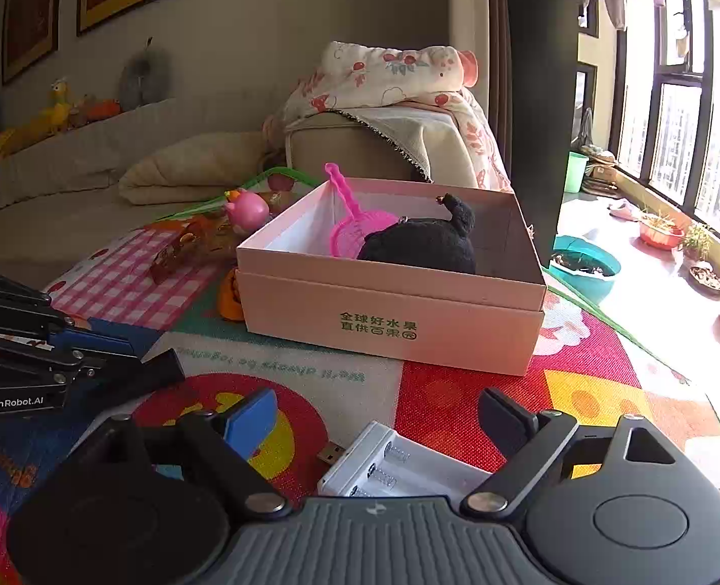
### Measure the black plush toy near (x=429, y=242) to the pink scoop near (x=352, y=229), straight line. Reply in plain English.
The distance is about 9.6 centimetres.

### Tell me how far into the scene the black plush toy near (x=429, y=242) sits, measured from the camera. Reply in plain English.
Roughly 24.7 centimetres.

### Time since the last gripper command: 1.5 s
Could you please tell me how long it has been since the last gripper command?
1.5 s

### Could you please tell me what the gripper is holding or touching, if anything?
It doesn't appear to be holding anything.

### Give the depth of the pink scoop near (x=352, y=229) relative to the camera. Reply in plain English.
Looks like 32.4 centimetres.

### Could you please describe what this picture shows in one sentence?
A robot gripper faces an open pink box with a pink strainer-like toy and a dark fuzzy object inside, set on a colourful patterned cloth in a sunlit room, with a white battery holder lying nearby.

